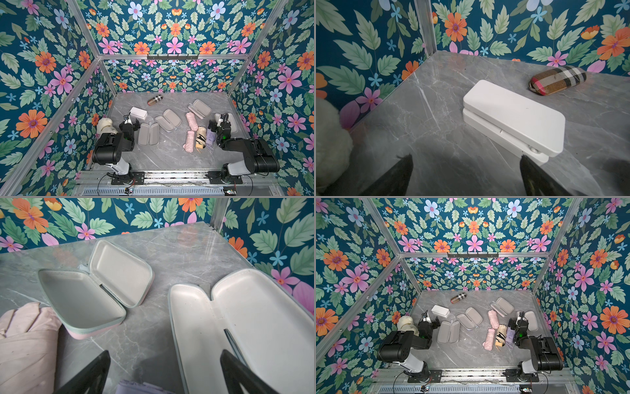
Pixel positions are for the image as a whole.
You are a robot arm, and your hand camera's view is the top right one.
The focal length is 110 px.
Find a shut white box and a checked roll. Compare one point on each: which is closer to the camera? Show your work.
Shut white box: pixel (511, 115), depth ≈ 15.9 cm
Checked roll: pixel (559, 79), depth ≈ 25.6 cm
Comparison: 15.9 < 25.6
Closer to the camera: shut white box
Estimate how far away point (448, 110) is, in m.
0.229
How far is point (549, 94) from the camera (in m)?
0.255
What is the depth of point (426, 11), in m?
0.373
